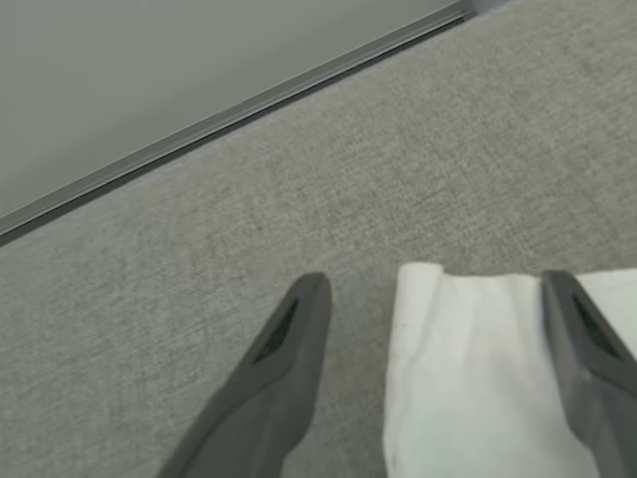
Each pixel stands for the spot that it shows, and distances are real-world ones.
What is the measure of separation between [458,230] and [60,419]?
0.091m

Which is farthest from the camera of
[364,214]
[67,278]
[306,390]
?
[67,278]

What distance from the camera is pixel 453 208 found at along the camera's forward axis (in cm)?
11.0

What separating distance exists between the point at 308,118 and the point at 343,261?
0.141 feet

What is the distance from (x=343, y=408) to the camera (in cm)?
10.1

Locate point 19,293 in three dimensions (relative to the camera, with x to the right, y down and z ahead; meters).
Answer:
(-0.069, 0.013, 0.143)

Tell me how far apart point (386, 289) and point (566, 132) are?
5.3 centimetres

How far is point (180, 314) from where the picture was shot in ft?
0.401

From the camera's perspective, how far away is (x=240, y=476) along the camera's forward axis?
7.0cm

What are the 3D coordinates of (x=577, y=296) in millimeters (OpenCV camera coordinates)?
(44, 10, 85)

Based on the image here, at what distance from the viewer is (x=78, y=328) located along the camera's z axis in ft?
0.429

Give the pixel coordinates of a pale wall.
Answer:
(83, 0)

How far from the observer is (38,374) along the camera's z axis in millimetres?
129

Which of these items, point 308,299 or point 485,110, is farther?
point 485,110

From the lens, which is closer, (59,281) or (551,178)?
(551,178)

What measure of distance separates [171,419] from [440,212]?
68mm

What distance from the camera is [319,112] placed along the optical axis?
13.8cm

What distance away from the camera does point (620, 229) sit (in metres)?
0.095
